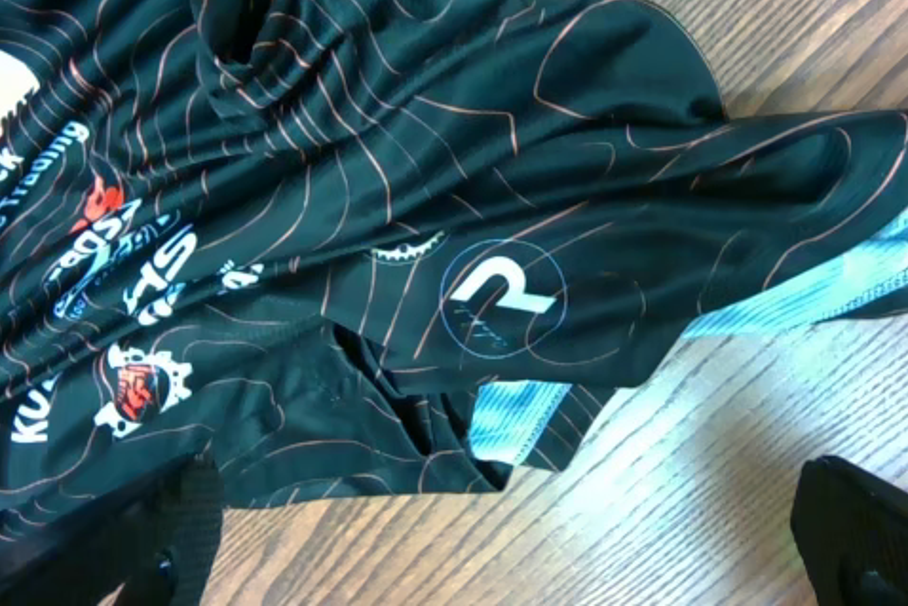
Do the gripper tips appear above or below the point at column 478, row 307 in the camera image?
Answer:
The gripper tips appear below the point at column 478, row 307 in the camera image.
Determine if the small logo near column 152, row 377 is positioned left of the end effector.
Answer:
yes
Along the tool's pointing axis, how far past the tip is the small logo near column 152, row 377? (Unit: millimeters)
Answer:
I'd say 133 mm.
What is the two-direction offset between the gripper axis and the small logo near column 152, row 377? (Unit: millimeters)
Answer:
The gripper should go 144 mm to the left and 74 mm down.
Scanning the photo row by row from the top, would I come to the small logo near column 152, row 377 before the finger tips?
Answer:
Yes.
